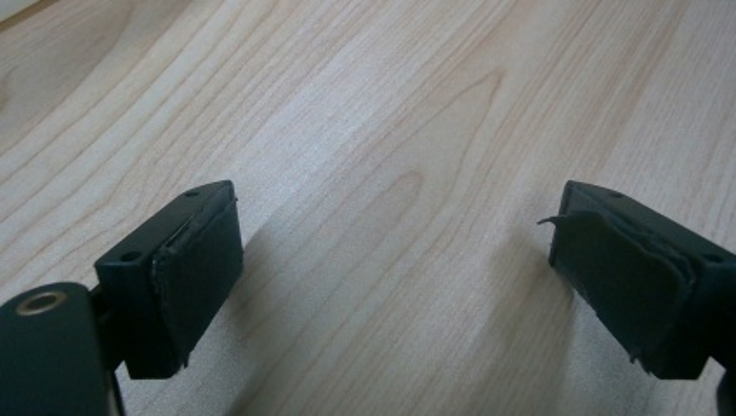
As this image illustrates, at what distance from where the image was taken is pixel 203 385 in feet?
0.29

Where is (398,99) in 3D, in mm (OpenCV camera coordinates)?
(10, -35, 122)

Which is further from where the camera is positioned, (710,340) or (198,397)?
(198,397)

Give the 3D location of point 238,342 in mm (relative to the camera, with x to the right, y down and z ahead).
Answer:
(-31, 33, 91)

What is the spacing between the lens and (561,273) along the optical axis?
0.315ft

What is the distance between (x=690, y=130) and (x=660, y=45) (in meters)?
0.04

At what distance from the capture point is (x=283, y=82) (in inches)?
4.90

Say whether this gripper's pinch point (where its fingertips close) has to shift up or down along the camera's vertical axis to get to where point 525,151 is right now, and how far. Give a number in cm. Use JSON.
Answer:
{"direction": "up", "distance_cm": 1.9}

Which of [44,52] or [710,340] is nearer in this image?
[710,340]

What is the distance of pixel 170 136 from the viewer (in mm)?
116

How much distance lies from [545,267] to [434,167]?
4.1cm

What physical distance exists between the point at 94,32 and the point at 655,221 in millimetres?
177

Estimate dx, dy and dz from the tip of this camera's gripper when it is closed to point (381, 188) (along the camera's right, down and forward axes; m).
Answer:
(-0.006, -0.008, -0.003)

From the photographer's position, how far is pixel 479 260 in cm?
10.0

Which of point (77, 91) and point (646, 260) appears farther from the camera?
point (77, 91)

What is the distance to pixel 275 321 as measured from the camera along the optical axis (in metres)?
0.09

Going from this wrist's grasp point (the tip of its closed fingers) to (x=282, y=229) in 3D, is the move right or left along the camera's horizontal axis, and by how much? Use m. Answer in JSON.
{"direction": "left", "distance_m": 0.033}

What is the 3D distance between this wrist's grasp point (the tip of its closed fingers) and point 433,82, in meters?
0.05

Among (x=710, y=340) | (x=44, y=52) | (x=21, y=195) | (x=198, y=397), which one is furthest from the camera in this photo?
(x=44, y=52)

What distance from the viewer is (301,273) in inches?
3.86

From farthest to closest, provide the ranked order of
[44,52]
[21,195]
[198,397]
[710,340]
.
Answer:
1. [44,52]
2. [21,195]
3. [198,397]
4. [710,340]

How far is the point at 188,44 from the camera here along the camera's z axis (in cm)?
13.2

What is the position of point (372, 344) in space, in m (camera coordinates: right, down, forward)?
(0.001, 0.033, 0.091)

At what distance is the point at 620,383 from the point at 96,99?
170 mm

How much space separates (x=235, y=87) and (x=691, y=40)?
160mm

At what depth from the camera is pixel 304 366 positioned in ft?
0.29

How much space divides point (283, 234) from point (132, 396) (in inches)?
1.99
